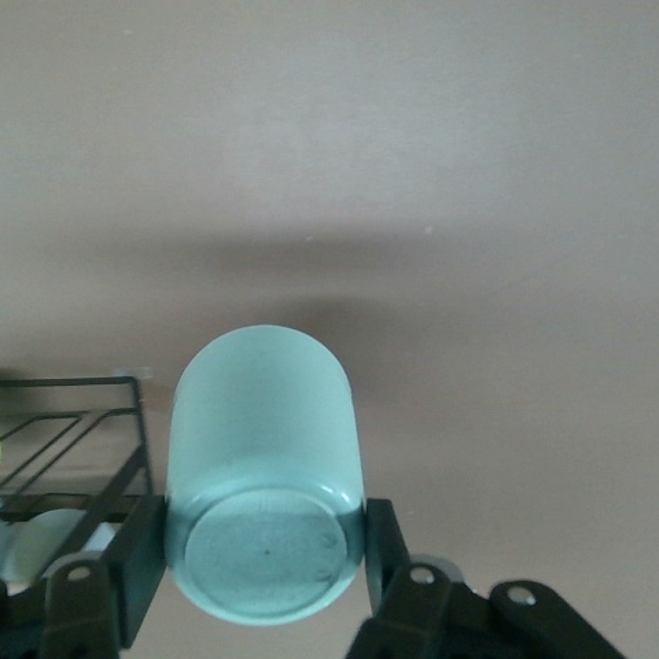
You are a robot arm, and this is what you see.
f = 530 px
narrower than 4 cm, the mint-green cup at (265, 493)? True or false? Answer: False
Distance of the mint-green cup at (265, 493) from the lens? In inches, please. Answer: 5.5 in
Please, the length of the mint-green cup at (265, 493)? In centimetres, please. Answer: 10.3 cm
